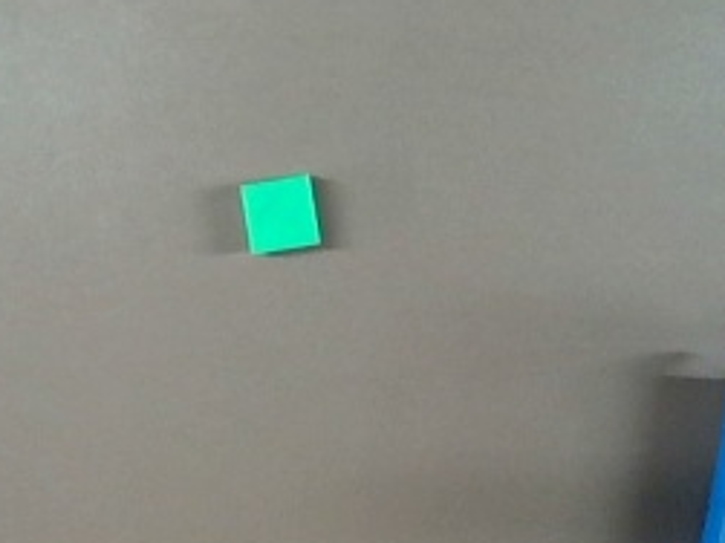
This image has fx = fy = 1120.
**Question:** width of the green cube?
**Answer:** A gripper closing on the green cube needs an opening of about 3.4 cm.

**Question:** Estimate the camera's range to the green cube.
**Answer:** The distance between the lens and the green cube is 54.7 cm.

